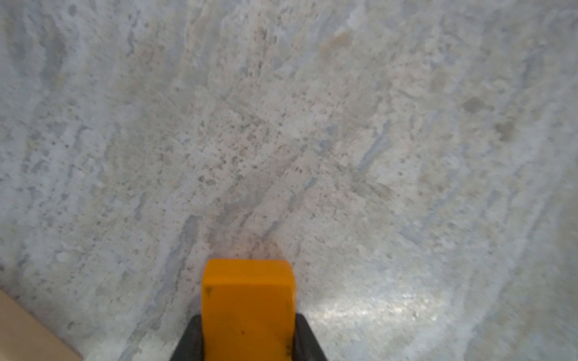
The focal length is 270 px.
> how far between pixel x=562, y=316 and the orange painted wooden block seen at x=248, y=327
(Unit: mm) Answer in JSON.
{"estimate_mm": 111}
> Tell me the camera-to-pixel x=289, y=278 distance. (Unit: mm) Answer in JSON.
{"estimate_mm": 82}
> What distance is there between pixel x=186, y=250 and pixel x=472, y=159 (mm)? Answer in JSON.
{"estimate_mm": 96}
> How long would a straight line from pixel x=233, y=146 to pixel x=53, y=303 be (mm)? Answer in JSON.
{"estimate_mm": 82}
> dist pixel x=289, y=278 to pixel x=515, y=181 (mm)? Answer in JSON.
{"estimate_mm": 79}
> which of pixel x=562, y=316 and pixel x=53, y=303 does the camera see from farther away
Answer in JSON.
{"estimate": "pixel x=562, y=316"}
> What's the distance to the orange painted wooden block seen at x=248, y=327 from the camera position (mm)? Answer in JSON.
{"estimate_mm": 79}
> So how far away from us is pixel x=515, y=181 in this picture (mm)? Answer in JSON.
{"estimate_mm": 98}
